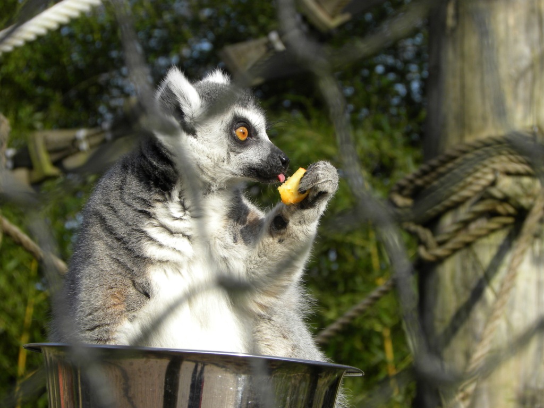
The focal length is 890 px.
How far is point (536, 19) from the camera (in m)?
0.832
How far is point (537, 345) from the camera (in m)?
0.819
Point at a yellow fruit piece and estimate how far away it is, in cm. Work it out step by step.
Location: (292, 188)
Edge pixels: (287, 204), (300, 167)
Span in the image = sqrt((300 - 287)^2 + (204 - 167)^2) = 39 px
Real span ≈ 3.4 cm
Depth = focal length * real span / span in the image = 890 * 3.4 / 39 = 77.6 cm
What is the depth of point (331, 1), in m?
0.925
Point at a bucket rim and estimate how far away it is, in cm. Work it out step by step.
Location: (194, 353)
Edge pixels: (25, 345), (363, 372)
Span in the image = sqrt((363 - 25)^2 + (372 - 345)^2) = 339 px
Real span ≈ 22.9 cm
Depth = focal length * real span / span in the image = 890 * 22.9 / 339 = 60.1 cm
